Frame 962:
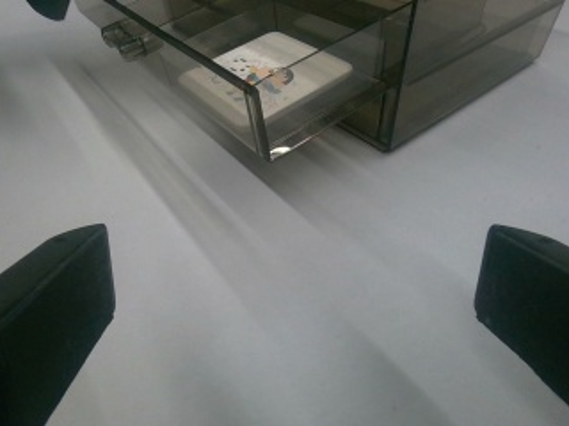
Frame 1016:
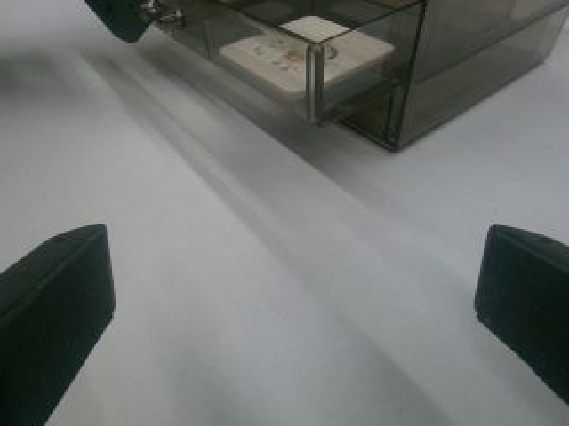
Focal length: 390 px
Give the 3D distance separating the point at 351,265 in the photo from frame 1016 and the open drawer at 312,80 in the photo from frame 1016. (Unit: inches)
2.7
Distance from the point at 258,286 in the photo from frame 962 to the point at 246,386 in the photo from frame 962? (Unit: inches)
1.4
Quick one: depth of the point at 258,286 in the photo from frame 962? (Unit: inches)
5.6
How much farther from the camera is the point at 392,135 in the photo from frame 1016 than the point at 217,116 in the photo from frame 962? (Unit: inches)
1.0
